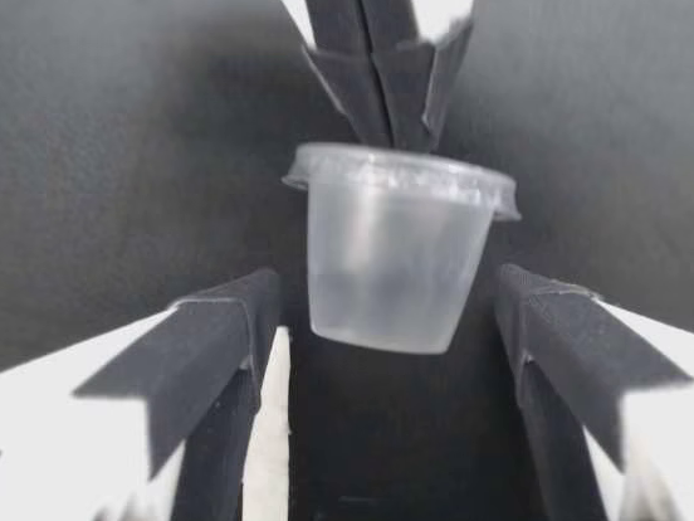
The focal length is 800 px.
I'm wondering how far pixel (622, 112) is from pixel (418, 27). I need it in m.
0.077 m
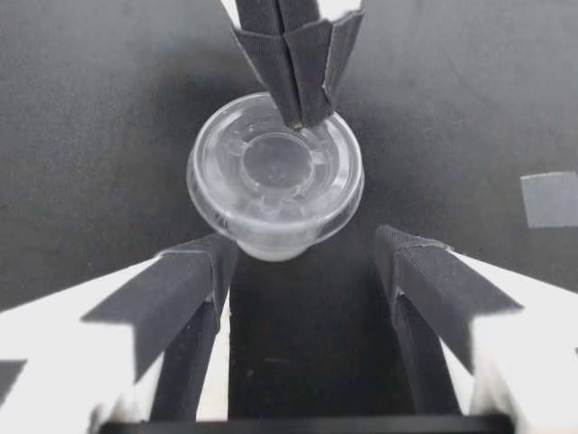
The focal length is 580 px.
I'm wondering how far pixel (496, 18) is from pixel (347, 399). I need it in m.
0.137 m
